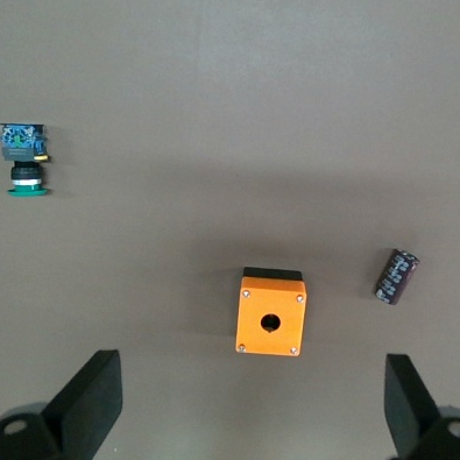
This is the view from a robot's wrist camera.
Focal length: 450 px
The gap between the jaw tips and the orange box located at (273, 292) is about 32.8cm.
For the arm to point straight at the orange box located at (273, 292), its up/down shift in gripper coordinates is 7.7cm down.
